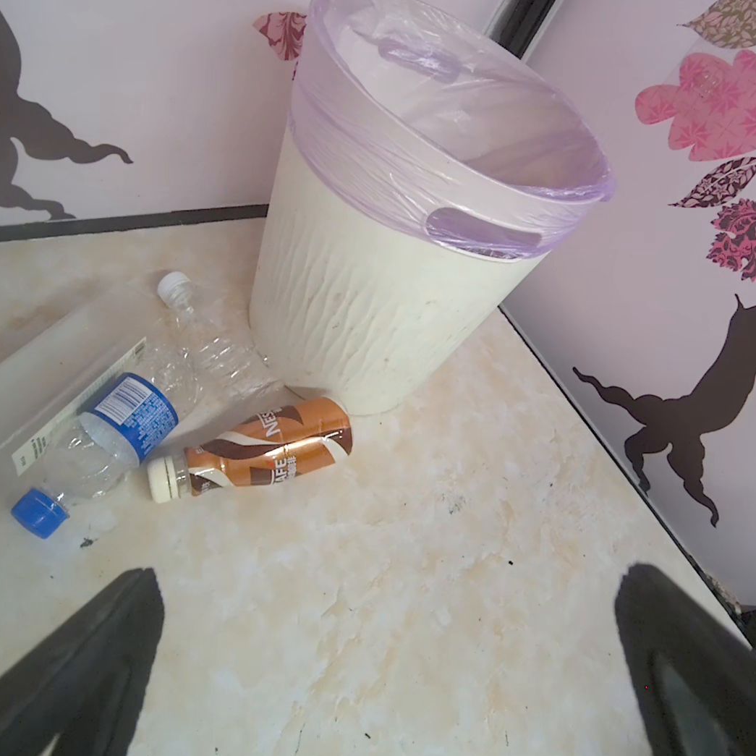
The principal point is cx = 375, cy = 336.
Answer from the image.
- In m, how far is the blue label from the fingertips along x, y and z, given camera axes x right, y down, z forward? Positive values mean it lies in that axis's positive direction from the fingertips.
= [-0.192, 0.010, 0.277]
